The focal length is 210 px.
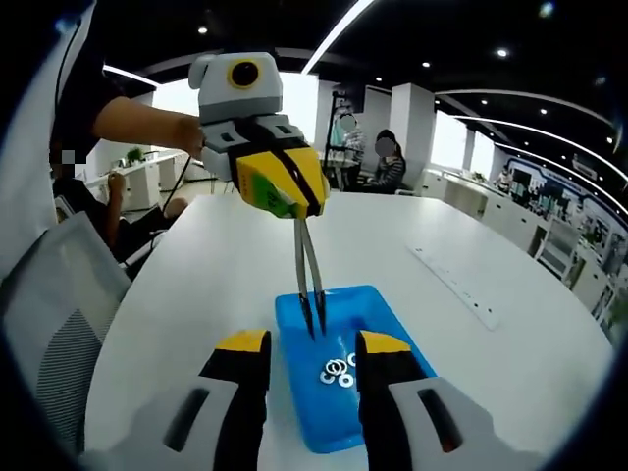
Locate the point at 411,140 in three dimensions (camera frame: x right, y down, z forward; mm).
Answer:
(1979, -2020, 3569)

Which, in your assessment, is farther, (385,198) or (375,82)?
(375,82)

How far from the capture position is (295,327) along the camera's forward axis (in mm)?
232

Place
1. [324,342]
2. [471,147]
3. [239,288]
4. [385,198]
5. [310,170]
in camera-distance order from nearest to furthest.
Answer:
1. [310,170]
2. [324,342]
3. [239,288]
4. [385,198]
5. [471,147]

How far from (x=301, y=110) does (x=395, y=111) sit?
6.709 ft

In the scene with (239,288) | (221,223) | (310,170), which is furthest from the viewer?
(221,223)

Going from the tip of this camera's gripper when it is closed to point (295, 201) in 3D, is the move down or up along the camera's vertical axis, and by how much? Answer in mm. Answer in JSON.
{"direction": "up", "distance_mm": 79}

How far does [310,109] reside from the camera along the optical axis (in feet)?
12.56

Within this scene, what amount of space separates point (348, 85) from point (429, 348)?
81.90 inches

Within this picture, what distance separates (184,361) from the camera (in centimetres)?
16.7

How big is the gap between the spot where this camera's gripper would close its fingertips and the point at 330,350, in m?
0.11

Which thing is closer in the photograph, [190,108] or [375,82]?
[190,108]

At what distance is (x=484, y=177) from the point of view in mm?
3982

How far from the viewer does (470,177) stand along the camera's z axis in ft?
13.59

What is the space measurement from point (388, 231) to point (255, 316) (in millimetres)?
415

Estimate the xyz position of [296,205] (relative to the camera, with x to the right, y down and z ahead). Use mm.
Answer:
(-8, -15, 92)

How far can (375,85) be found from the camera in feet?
12.14

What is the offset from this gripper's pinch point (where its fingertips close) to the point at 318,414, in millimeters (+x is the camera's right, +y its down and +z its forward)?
(-1, 99, 14)

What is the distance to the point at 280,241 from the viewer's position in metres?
0.43

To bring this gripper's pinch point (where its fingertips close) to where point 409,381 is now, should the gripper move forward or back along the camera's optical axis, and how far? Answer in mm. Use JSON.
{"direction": "back", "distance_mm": 67}

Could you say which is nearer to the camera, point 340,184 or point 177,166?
point 340,184

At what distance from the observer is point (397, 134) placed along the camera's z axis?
3732 millimetres

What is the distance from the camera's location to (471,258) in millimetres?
429

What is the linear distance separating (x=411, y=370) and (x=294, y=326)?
184 millimetres

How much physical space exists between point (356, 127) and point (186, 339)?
7.712ft

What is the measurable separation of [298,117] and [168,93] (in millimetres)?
3130

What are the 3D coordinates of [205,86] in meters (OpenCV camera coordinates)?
(-0.089, -0.124, 0.117)
